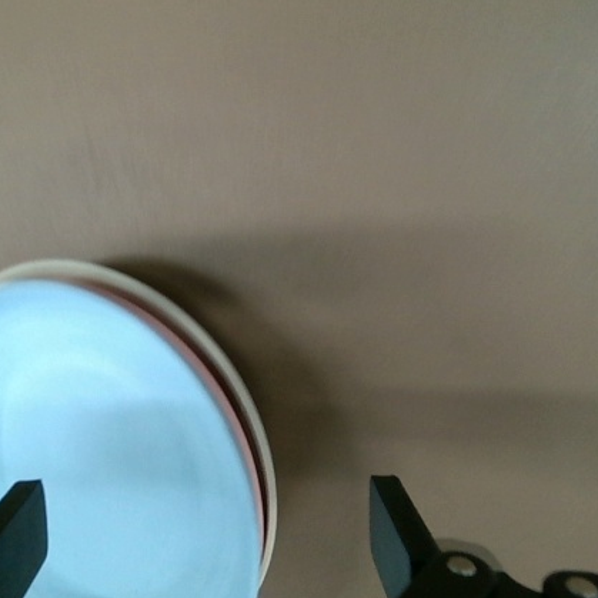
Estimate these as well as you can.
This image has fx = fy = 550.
vertical error from the gripper's centerline to the light blue plate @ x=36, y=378, wrist view: 0.2 inches up.
the light blue plate left or right of hand: Left.
fingertip plane to the light blue plate: 3.9 inches.
